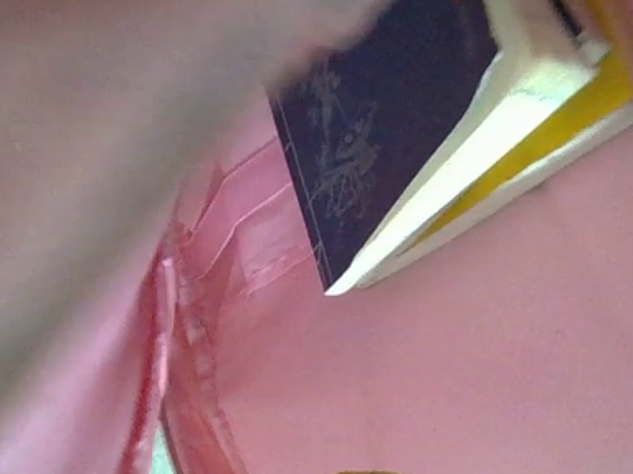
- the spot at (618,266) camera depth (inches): 7.9
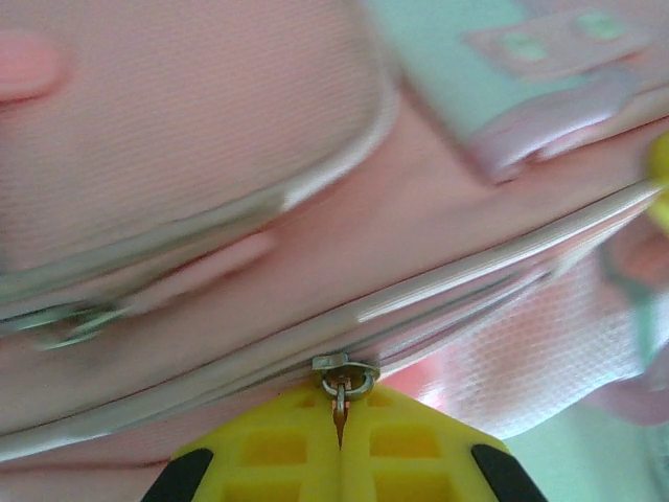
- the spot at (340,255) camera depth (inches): 3.6
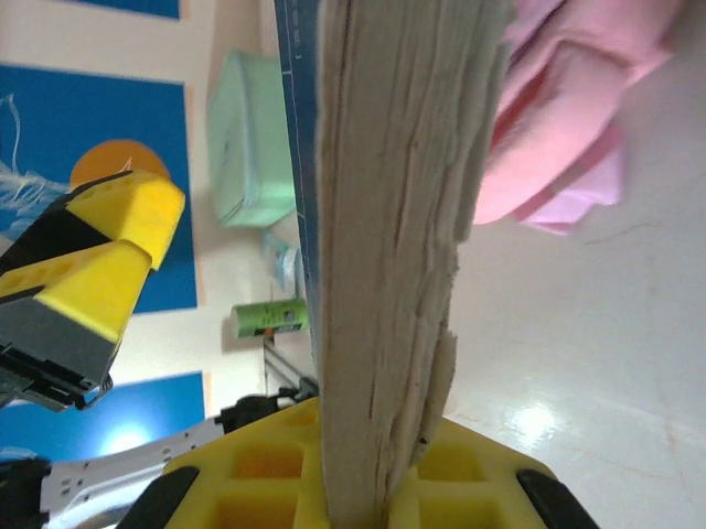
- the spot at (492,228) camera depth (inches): 12.6
